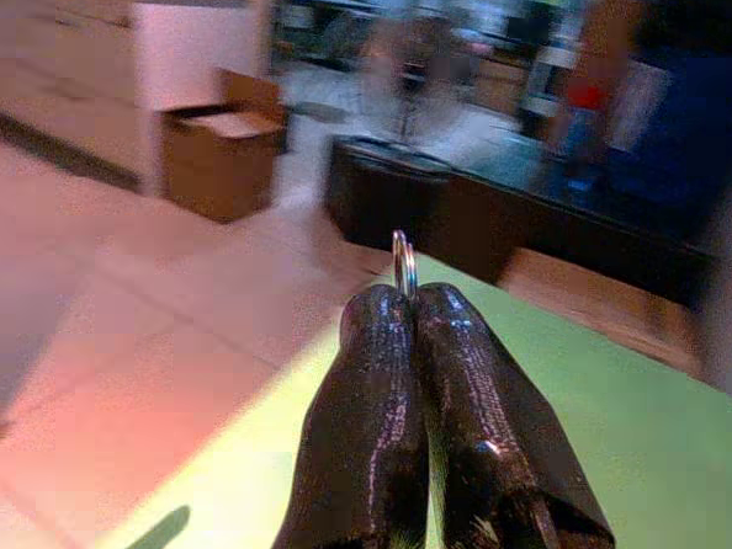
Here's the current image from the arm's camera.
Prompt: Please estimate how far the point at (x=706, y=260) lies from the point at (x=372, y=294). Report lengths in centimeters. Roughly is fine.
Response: About 93 centimeters.

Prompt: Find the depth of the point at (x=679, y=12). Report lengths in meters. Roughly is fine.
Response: Maybe 0.84 meters.

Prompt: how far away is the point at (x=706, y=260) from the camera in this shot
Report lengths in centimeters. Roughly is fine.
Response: I'd estimate 83 centimeters.

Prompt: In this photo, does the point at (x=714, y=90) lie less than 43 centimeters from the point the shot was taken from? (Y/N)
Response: N

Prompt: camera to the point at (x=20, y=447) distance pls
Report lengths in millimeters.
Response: 860 millimeters from the camera.

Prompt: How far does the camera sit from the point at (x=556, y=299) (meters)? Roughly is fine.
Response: Roughly 0.79 meters.

